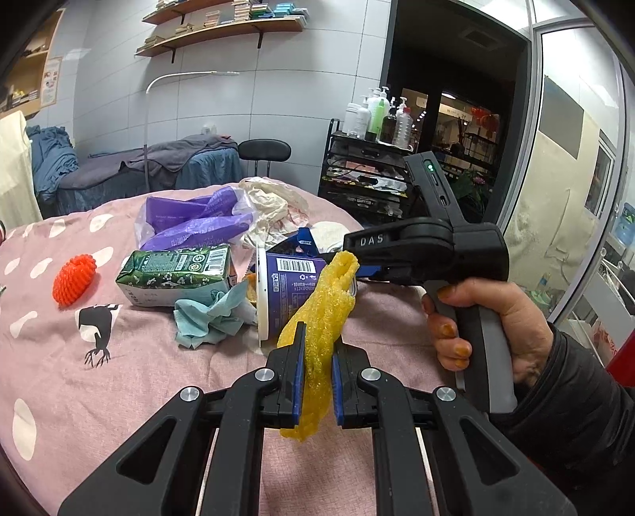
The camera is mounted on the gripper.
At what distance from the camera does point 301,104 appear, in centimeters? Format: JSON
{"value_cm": 115.9}
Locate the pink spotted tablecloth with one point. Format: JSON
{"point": [159, 381]}
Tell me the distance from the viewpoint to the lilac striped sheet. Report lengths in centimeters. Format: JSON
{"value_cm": null}
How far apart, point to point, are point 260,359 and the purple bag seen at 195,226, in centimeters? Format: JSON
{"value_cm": 16.7}
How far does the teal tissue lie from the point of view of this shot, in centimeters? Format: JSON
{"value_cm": 17.6}
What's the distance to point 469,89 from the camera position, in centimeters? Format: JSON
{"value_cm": 274.1}
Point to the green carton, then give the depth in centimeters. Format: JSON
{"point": [179, 274], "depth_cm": 18.3}
